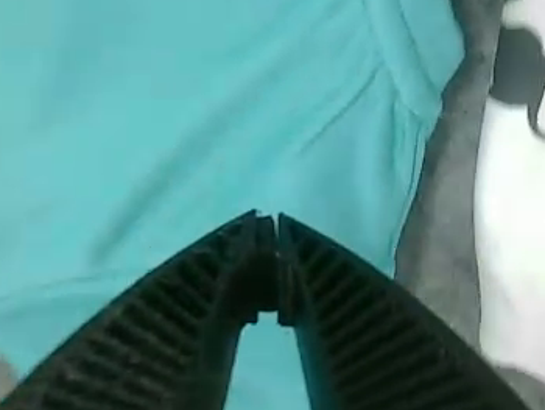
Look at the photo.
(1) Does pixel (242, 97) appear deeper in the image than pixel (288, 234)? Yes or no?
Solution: yes
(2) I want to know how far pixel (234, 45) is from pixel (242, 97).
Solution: 0.5 in
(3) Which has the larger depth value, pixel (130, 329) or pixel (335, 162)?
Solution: pixel (335, 162)
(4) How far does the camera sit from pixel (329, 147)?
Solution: 7.3 in
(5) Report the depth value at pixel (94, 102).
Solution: 7.8 in
